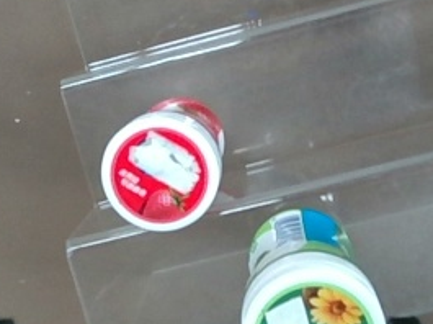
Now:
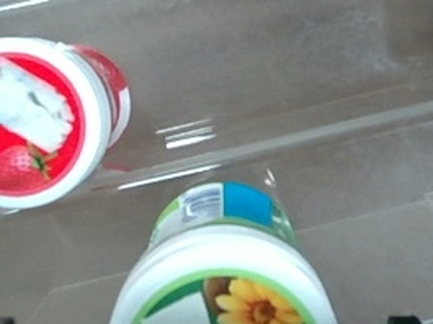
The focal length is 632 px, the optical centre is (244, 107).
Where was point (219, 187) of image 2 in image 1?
[298, 213]
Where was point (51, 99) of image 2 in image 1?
[185, 158]
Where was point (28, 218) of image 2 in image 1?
[167, 234]
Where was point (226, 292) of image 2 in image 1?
[315, 295]
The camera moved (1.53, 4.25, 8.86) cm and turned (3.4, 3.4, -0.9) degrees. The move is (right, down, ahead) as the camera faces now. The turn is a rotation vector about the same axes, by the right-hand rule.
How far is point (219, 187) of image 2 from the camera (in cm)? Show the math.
Match in image 1: (298, 213)
Lens distortion: small
Without the rotation = (298, 213) rotated by (-3.4, -3.4, 0.9) degrees = (259, 252)
Parallax in y = 252 − 187 = 65 px
Pixels from centre = 252 − 107 = 145 px
Depth = (focal length × move down − pixels from centre × move ahead) / parallax = (632 × 4.25 − 145 × 8.86) / 65 = (2686 − 1284.7) / 65 = 1401.3 / 65 = 21.6 cm
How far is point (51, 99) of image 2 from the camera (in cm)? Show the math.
Match in image 1: (185, 158)
Lens distortion: small
Without the rotation = (185, 158) rotated by (-3.4, -3.4, 0.9) degrees = (145, 195)
Parallax in y = 195 − 99 = 96 px
Pixels from centre = 195 − 107 = 88 px
Depth = (focal length × move down − pixels from centre × move ahead) / parallax = (632 × 4.25 − 88 × 8.86) / 96 = (2686 − 779.68) / 96 = 1906.32 / 96 = 19.9 cm
